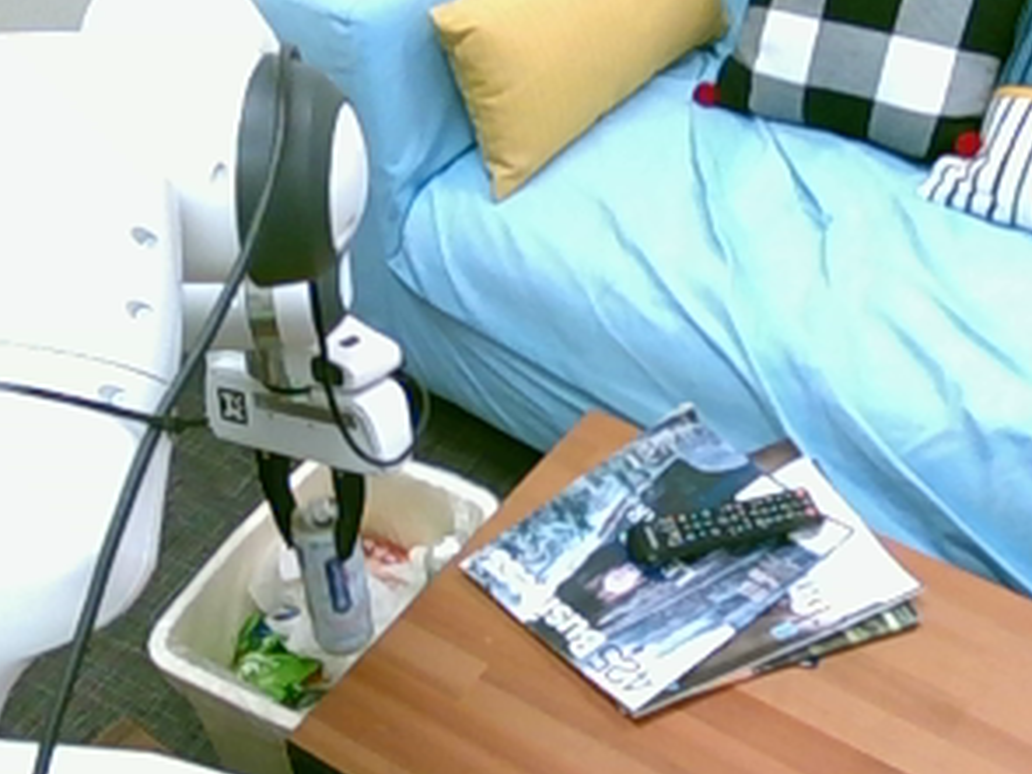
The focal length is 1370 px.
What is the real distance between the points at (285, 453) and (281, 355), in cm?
12.5
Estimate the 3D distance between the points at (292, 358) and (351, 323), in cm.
6.5
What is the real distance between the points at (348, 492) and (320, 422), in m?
0.073
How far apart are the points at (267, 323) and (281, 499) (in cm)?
25.4
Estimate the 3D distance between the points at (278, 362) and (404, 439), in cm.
11.9
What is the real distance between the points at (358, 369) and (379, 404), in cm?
3.5
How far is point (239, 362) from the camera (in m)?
1.160
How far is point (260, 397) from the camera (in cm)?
116.6
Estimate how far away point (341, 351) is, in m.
1.092
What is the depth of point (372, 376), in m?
1.098
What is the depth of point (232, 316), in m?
0.987
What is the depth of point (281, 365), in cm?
110.2
